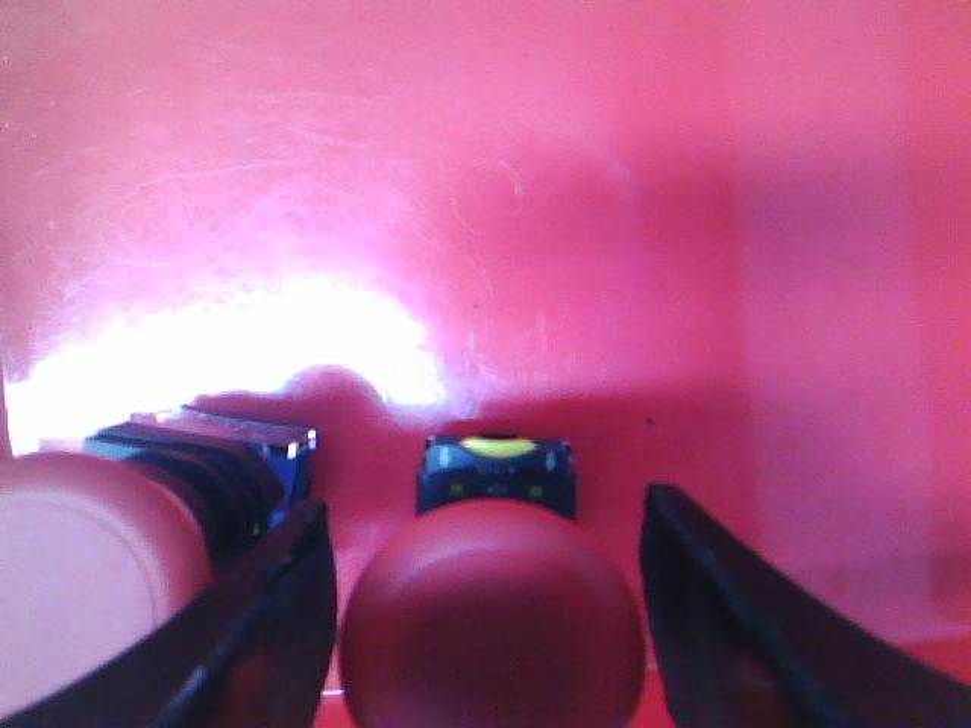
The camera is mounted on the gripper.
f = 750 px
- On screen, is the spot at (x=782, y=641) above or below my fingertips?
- below
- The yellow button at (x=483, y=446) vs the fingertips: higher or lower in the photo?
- higher
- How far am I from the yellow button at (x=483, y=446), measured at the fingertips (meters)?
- 0.03 m
